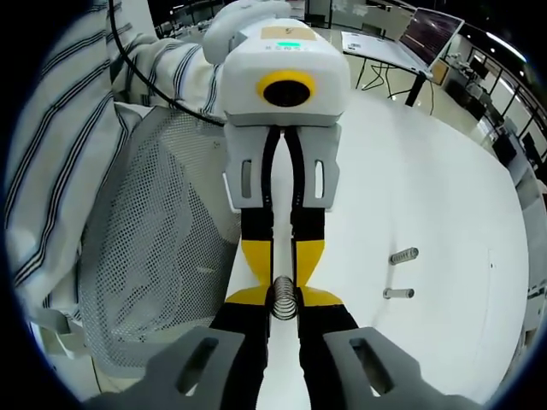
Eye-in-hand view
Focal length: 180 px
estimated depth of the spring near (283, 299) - 105mm.
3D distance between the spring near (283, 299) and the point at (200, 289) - 179mm.
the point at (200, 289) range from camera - 225mm.
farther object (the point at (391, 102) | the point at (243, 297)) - The point at (391, 102).
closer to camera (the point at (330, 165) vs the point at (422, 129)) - The point at (330, 165).
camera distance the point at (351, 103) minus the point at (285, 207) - 118mm.
